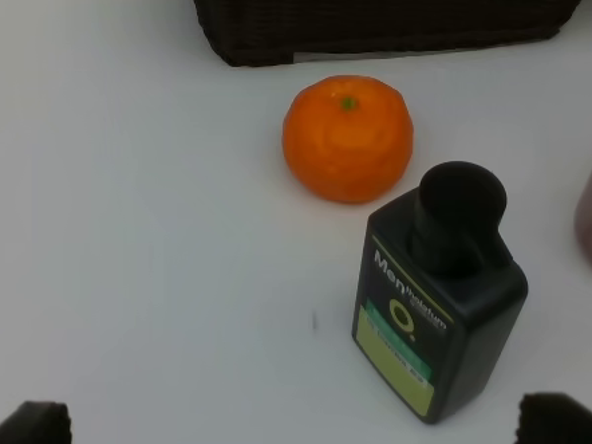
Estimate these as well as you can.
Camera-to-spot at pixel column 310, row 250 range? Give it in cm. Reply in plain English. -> From the viewpoint of this photo, the spot at pixel column 310, row 250 is 44.8 centimetres away.
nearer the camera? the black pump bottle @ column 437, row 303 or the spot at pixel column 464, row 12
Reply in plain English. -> Depth-wise, of the black pump bottle @ column 437, row 303 and the spot at pixel column 464, row 12, the nearer is the black pump bottle @ column 437, row 303.
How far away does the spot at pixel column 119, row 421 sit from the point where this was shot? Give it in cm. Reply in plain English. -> The camera sees the spot at pixel column 119, row 421 at a depth of 38.3 centimetres.
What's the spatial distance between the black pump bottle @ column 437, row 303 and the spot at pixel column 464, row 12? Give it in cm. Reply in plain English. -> Going straight from the black pump bottle @ column 437, row 303 to the spot at pixel column 464, row 12 covers 26.4 centimetres.
